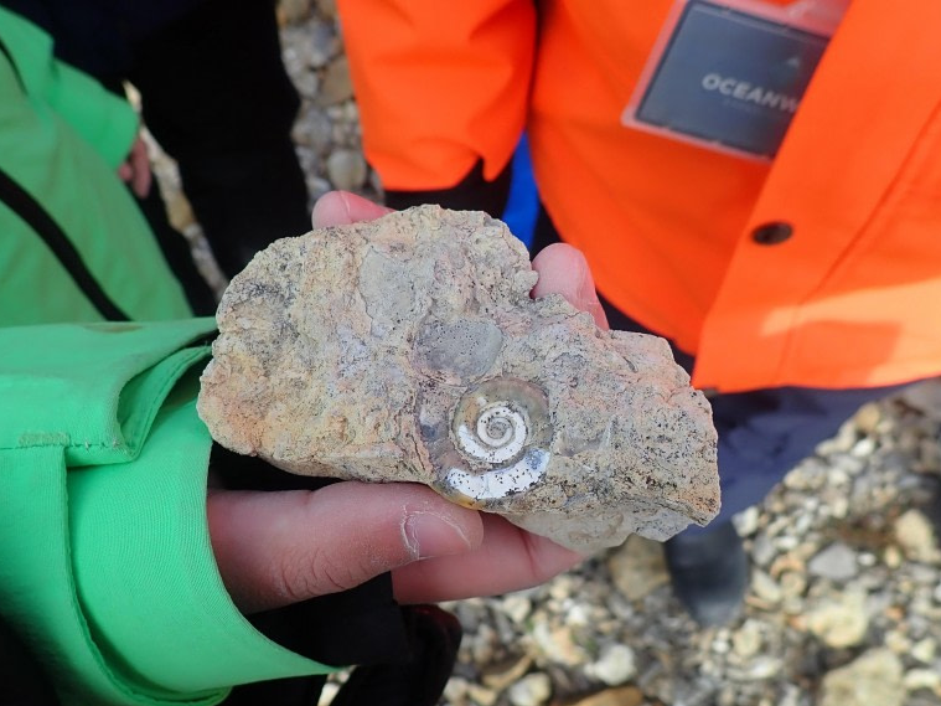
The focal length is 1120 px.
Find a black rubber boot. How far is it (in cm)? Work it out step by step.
Location: (709, 573)
Endpoints: (701, 532), (719, 624)
Size in pixels = √((719 - 701)² + (624 - 532)²) = 94 px
Physical size ≈ 8.8 cm
Depth = focal length · physical size / size in pixels = 1120 · 8.8 / 94 = 104.9 cm
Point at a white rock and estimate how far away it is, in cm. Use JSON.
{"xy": [862, 705], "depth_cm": 99.5}
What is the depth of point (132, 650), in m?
0.521
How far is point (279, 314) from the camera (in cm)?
58.4
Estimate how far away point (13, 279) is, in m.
0.672
